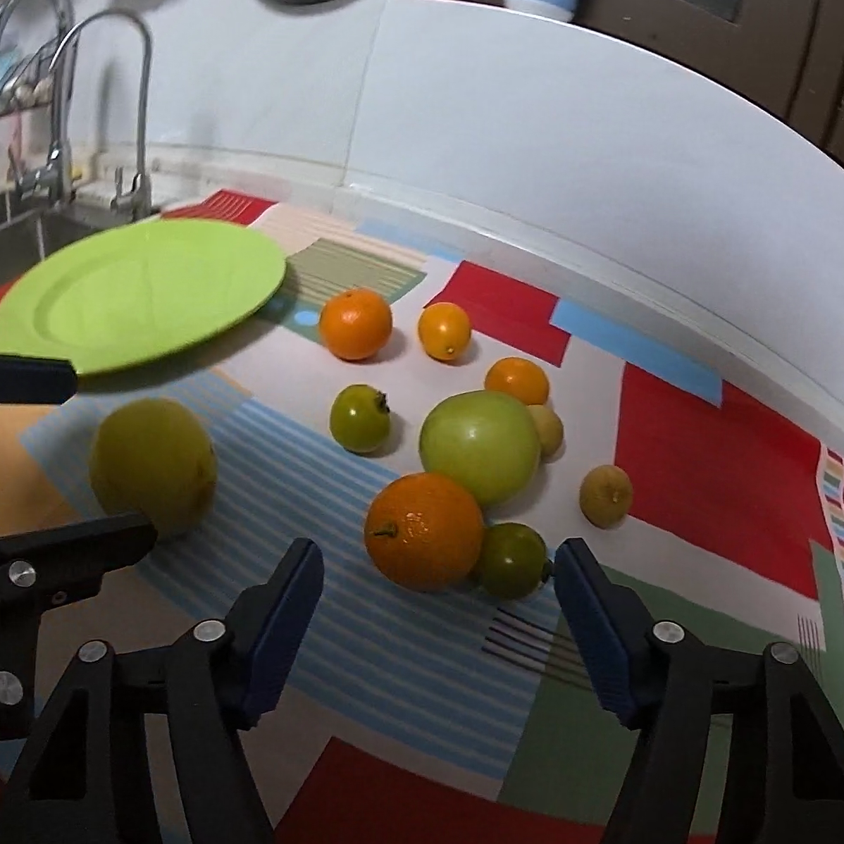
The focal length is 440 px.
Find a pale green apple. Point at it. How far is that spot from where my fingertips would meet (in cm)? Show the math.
Where the fingertips would meet: at (441, 546), depth ≈ 12.9 cm
Pale green apple: at (480, 446), depth ≈ 15.7 cm
Ahead = object depth - fingertip depth = 15.7 - 12.9 = 2.8 cm
Right of the fingertips ≈ 1.4 cm
Down from the fingertips ≈ -3.0 cm
Straight-line distance = √(ahead² + right² + down²) = √(2.8² + 1.4² + (-3.0)²) = 4.3 cm
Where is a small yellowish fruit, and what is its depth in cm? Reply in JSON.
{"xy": [605, 495], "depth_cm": 18.2}
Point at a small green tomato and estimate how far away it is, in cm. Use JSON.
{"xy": [511, 559], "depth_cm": 14.4}
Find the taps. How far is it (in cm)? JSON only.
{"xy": [144, 113], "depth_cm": 28.4}
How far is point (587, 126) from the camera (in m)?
0.27
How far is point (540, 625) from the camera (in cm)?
15.1
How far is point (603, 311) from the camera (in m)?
0.34
